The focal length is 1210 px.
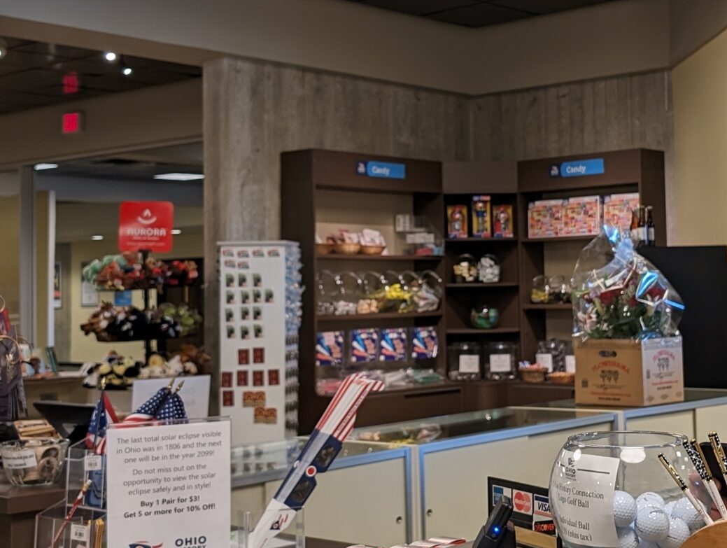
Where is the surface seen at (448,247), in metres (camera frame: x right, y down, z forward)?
(0.62, -0.19, 8.67)

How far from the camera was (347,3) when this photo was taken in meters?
8.07

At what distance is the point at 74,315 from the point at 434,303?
22.2 feet

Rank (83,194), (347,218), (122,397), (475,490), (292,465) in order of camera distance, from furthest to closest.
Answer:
(83,194) → (347,218) → (475,490) → (122,397) → (292,465)

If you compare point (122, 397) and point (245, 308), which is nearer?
point (122, 397)

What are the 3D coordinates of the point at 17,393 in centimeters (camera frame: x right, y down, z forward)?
(-97, 33, 354)

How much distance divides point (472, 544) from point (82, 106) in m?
9.44

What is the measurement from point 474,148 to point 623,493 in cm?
735

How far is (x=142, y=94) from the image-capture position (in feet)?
33.8

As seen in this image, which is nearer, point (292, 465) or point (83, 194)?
point (292, 465)

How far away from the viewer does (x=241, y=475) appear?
10.8ft

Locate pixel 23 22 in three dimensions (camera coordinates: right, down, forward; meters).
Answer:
(-1.80, -1.34, 6.59)

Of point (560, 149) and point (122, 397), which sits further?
point (560, 149)

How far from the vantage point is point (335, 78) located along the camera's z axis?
8.12 m

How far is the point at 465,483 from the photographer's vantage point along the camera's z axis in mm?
4154

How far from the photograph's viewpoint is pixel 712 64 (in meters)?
6.73

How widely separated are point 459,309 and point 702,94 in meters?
2.53

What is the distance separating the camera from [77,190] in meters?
12.7

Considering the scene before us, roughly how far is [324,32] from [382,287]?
174 centimetres

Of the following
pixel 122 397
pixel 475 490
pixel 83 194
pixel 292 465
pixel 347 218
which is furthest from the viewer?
pixel 83 194

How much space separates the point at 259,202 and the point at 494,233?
1706mm

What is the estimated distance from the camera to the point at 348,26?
8.10 meters

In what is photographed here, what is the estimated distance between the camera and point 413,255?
330 inches
